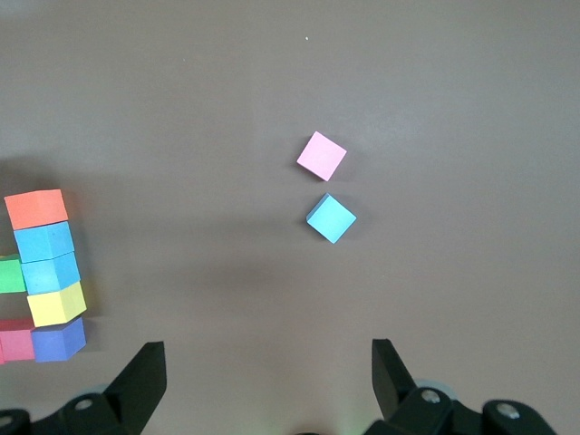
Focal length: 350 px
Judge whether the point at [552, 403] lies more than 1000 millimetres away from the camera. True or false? false
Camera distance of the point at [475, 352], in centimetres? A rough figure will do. That's 68 centimetres.
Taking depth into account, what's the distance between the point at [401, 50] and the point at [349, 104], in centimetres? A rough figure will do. Just about 13 centimetres.
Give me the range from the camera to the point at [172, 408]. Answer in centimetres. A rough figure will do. I'd say 72 centimetres.
